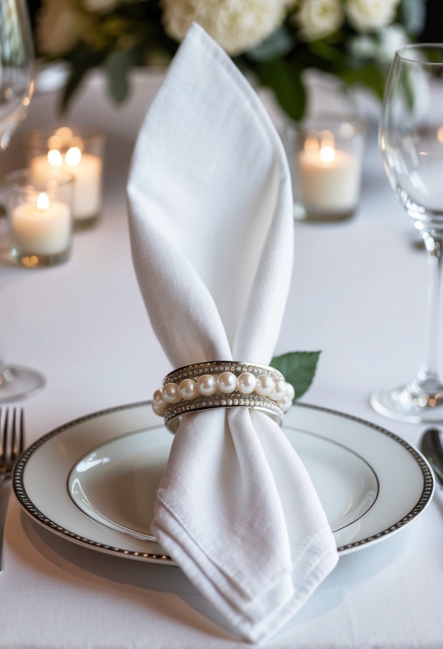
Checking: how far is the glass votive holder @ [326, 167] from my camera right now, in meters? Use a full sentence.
In this image, the depth of the glass votive holder @ [326, 167] is roughly 1.150 m.
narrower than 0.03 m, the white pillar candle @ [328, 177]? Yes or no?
no
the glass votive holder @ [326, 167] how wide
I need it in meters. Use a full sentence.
The true width of the glass votive holder @ [326, 167] is 0.068 m.
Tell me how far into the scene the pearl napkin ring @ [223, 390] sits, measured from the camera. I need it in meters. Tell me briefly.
The depth of the pearl napkin ring @ [223, 390] is 0.643 m.
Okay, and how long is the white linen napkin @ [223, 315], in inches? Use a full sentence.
The estimated length of the white linen napkin @ [223, 315] is 13.2 in.
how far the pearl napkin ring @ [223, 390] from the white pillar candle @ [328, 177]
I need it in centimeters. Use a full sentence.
In the real scene, the pearl napkin ring @ [223, 390] and the white pillar candle @ [328, 177] are separated by 54.6 cm, point to point.
